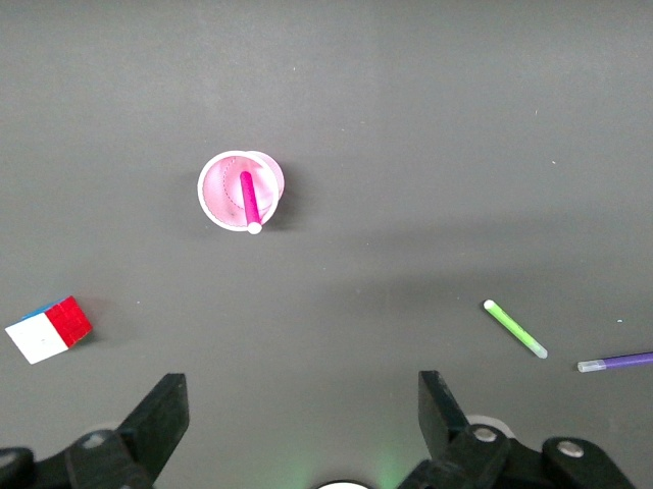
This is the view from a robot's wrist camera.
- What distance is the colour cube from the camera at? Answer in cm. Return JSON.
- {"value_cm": 52.4}
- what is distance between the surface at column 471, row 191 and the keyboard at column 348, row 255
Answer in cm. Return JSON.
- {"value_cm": null}
